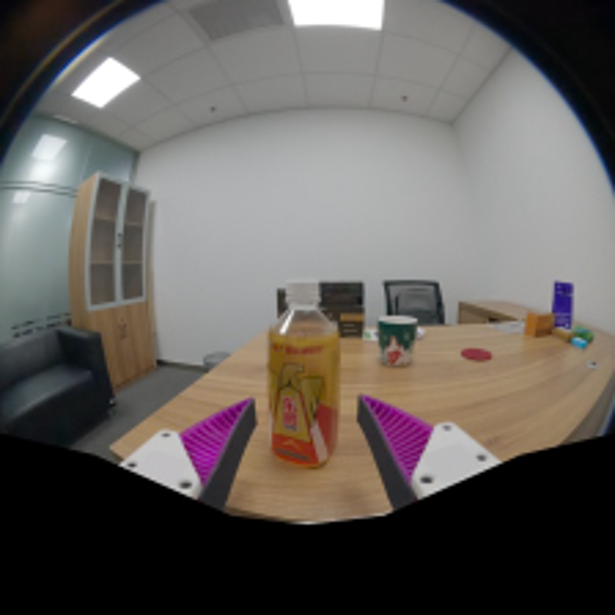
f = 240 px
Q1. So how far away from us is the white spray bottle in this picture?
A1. no white spray bottle in this image

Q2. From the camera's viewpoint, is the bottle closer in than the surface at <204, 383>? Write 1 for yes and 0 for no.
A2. 1

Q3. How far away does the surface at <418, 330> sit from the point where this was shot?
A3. about 690mm

